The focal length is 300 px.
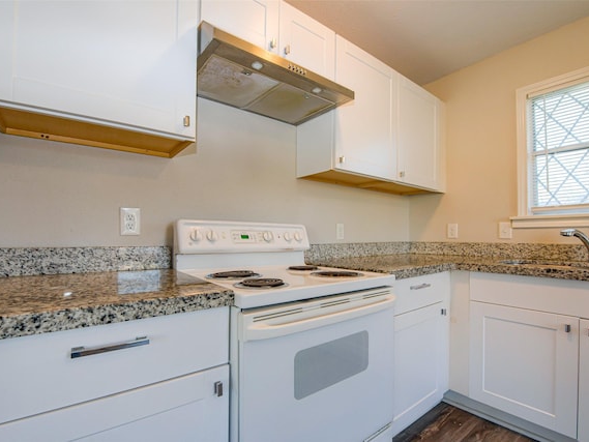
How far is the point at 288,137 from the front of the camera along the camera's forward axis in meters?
1.85

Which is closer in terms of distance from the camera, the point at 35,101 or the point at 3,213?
the point at 35,101

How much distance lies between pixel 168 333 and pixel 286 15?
143 centimetres

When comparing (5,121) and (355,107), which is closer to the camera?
(5,121)

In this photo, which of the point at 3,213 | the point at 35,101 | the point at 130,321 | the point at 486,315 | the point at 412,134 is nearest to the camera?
the point at 130,321

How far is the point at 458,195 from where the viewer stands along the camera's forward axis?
7.91 ft

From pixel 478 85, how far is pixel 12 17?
269cm

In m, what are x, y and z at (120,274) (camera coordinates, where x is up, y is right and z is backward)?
(-0.21, -0.67, -1.15)

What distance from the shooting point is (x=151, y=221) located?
53.1 inches

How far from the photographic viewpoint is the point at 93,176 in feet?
4.01

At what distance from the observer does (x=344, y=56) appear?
65.9 inches

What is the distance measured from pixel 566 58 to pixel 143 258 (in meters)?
2.74

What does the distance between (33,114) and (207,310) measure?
0.83 metres

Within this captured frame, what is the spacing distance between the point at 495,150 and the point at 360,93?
3.87ft

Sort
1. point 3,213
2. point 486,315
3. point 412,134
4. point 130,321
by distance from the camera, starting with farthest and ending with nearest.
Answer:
point 412,134 > point 486,315 > point 3,213 > point 130,321

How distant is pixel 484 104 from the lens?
90.3 inches

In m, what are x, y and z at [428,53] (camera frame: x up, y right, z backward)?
(1.21, 0.96, -2.20)

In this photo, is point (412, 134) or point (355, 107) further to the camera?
point (412, 134)

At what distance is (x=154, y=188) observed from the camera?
53.9 inches

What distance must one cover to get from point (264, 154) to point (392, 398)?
1.39m

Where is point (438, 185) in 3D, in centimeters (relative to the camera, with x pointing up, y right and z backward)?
(28, 113, -240)

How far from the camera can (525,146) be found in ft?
6.87

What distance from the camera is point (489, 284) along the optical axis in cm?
171
